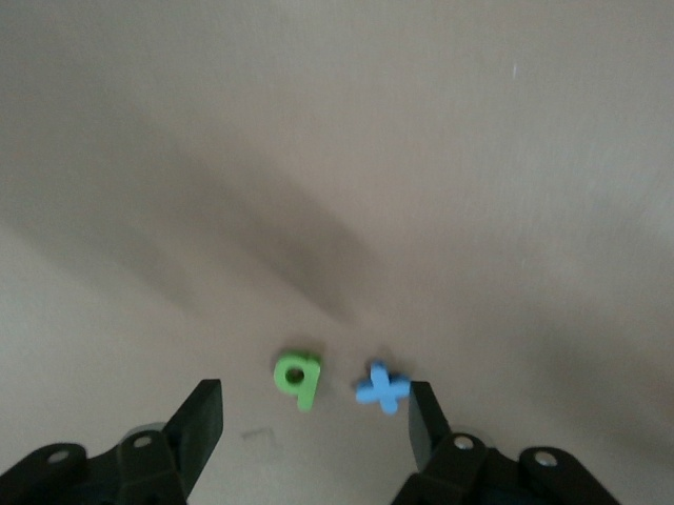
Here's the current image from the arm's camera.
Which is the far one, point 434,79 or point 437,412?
That would be point 434,79.
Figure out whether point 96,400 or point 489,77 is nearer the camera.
Point 489,77 is closest.
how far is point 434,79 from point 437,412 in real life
My estimate is 0.134 m.
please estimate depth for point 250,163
Around 0.190 m.
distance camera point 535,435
0.230 m.
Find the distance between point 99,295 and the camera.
Its depth is about 0.217 m.
